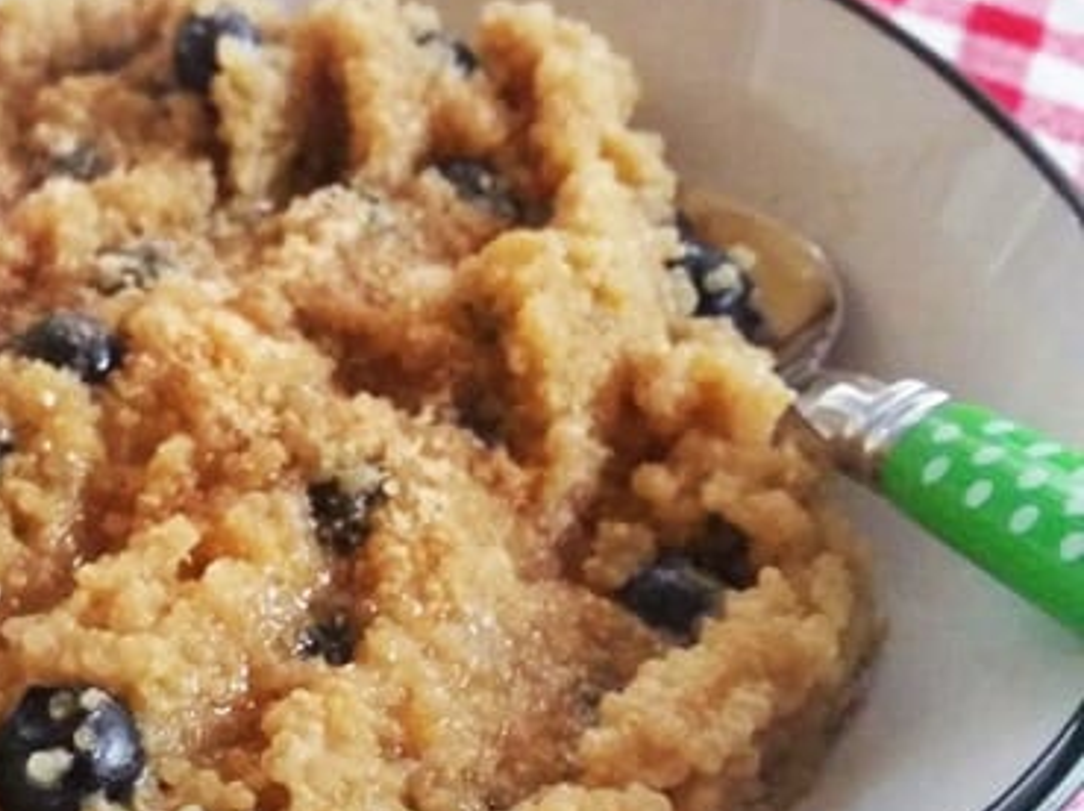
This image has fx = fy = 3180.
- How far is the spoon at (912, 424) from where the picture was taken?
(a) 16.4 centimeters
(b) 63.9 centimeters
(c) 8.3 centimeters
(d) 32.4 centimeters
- d
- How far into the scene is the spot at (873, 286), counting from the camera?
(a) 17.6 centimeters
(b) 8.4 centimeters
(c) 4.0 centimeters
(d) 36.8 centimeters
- d
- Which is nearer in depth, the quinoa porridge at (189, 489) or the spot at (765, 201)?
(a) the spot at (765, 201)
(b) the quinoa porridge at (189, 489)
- b
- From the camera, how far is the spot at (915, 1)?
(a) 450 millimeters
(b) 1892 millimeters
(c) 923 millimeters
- a
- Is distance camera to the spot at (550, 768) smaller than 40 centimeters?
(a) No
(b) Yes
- b
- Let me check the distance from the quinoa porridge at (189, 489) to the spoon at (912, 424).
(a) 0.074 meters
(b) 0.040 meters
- a
